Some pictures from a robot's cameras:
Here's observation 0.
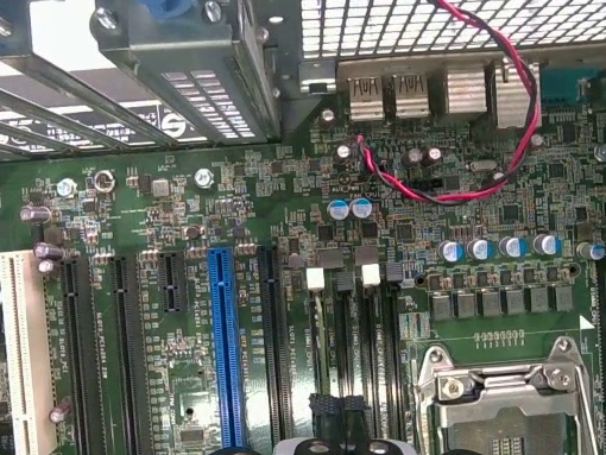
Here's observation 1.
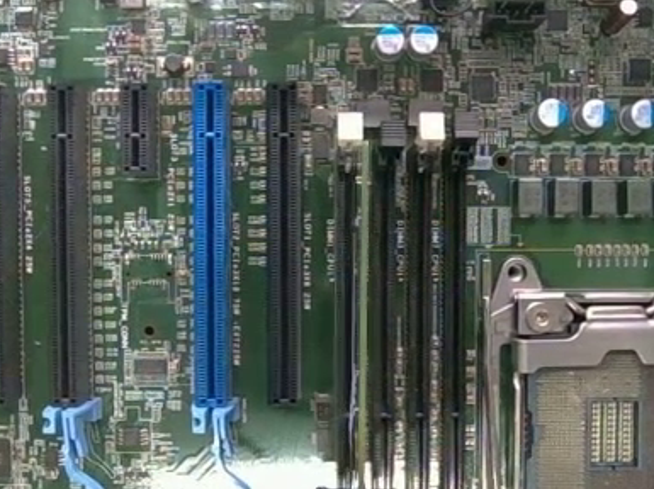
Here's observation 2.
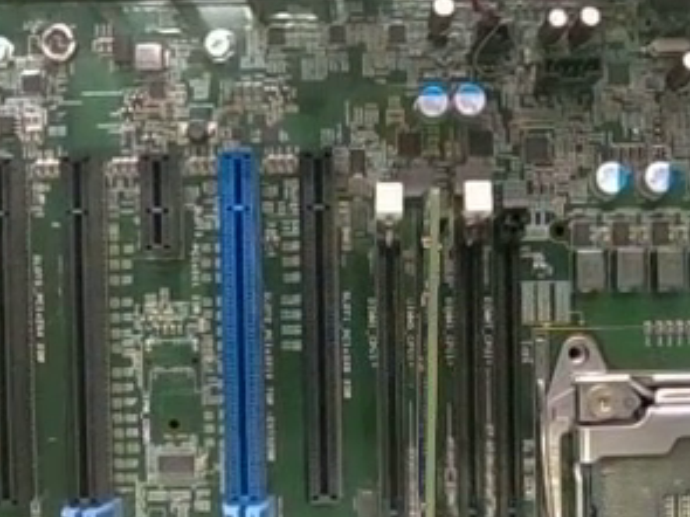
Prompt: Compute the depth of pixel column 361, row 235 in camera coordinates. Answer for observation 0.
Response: 19.9 cm

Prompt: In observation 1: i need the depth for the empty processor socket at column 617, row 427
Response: 19.3 cm

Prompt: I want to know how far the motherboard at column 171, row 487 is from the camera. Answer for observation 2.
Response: 24.2 cm

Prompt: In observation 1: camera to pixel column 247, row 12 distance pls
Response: 19.6 cm

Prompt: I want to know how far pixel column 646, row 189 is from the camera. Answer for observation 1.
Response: 19.1 cm

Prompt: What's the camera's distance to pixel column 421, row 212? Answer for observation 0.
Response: 19.9 cm

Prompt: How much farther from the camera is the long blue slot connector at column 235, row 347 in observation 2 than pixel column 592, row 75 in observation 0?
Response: 4.9 cm

